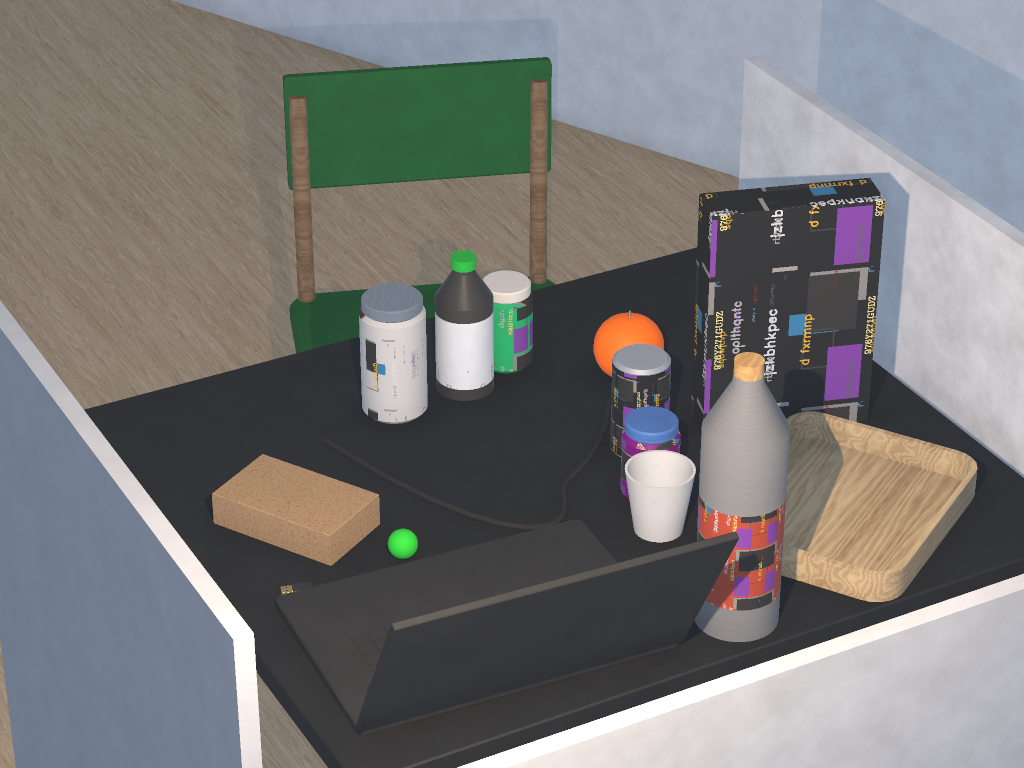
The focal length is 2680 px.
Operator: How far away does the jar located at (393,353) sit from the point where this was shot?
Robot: It's roughly 3.05 metres from the lens.
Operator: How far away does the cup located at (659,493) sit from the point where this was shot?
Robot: It's roughly 2.86 metres from the lens.
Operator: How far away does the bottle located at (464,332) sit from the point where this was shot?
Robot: It's roughly 3.10 metres from the lens.
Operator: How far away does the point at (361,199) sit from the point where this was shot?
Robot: It's roughly 5.64 metres from the lens.
